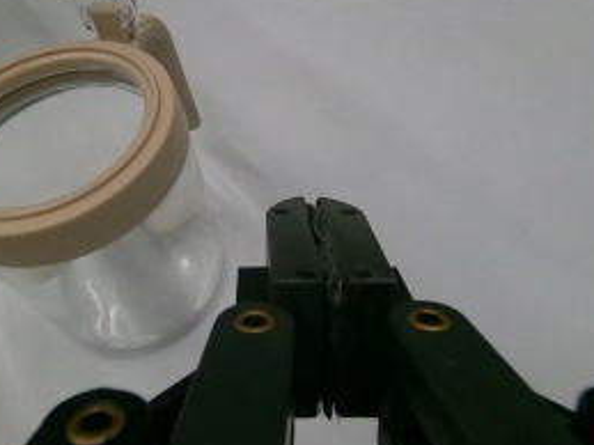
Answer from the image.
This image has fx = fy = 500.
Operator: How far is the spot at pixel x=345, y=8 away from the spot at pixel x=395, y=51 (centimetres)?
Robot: 5 centimetres
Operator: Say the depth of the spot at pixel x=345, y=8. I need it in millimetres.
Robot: 315 millimetres
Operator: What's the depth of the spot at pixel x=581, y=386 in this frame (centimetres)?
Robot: 19 centimetres
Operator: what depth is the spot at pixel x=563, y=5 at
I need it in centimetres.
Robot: 30 centimetres
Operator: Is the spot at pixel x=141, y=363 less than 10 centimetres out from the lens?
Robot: No
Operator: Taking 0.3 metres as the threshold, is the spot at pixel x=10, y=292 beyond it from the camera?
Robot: No
